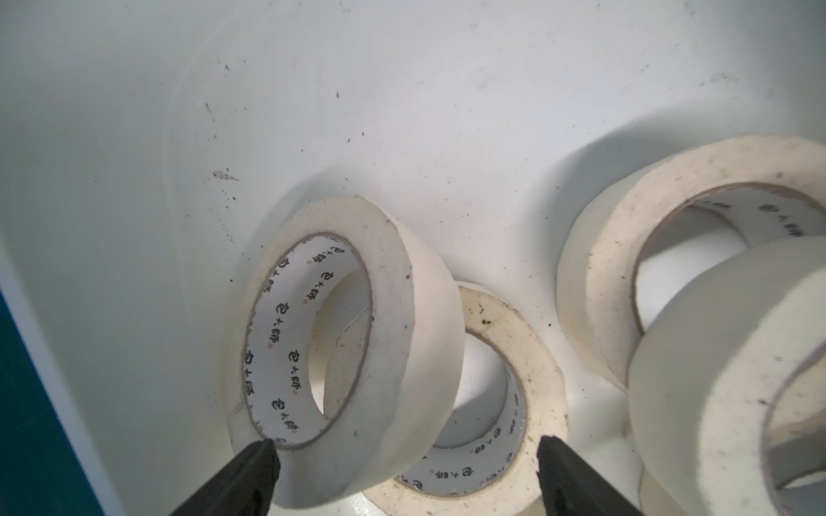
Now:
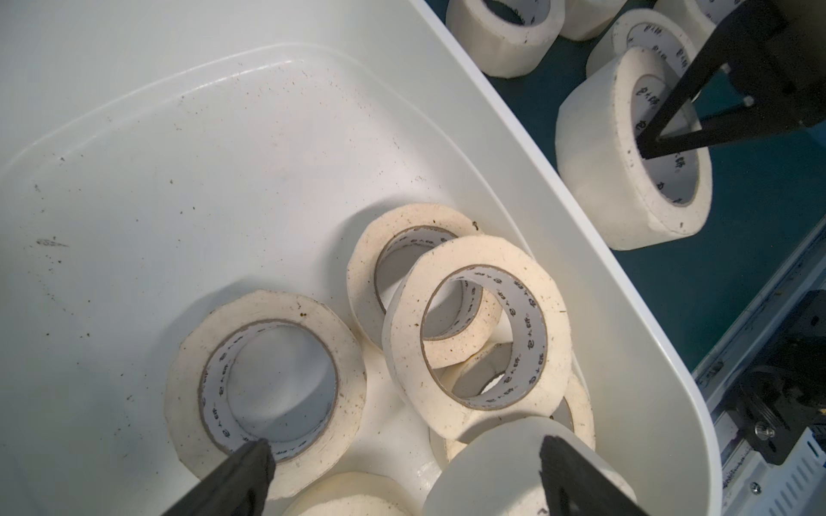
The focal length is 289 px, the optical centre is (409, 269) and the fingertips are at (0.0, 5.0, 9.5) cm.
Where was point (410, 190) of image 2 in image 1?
[698, 100]
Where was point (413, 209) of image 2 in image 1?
[739, 148]
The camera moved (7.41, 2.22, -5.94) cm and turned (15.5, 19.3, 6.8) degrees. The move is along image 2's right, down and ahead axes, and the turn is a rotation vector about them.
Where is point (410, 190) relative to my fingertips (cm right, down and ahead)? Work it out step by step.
Match in image 1: (698, 100)
Lens distortion: small
Corrected for the turn = (698, 100) rotated by (-15.5, -19.3, -6.8) degrees = (520, 197)
Shift in x = 520 - 410 = 110 px
Pixels from centre = 520 - 409 = 111 px
Depth = (focal length · move right - pixels from centre · move ahead) / shift = (289 · 7.41 - 111 · (-5.94)) / 110 = (2141.49 - (-659.34)) / 110 = 2800.83 / 110 = 25.5 cm
Right of the camera ≈ 0.1 cm
Down from the camera ≈ -6.5 cm
From the fingertips = (right, down, depth) - fingertips = (0.1, -6.5, 25.5) - (0.0, 5.0, 9.5) = (0.1, -11.5, 16.0) cm
Between the fingers? no
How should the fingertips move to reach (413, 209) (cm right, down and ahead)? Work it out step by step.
Match in image 1: (739, 148)
Lens distortion: small
Corrected for the turn = (739, 148) rotated by (-15.5, -19.3, -6.8) degrees = (552, 228)
Shift in x = 552 - 413 = 139 px
Pixels from centre = 552 - 409 = 143 px
Depth = (focal length · move right - pixels from centre · move ahead) / shift = (289 · 7.41 - 143 · (-5.94)) / 139 = (2141.49 - (-849.42)) / 139 = 2990.91 / 139 = 21.5 cm
Right of the camera ≈ 0.3 cm
Down from the camera ≈ -4.2 cm
From the fingertips = (right, down, depth) - fingertips = (0.3, -4.2, 21.5) - (0.0, 5.0, 9.5) = (0.3, -9.2, 12.0) cm
Between the fingers? no
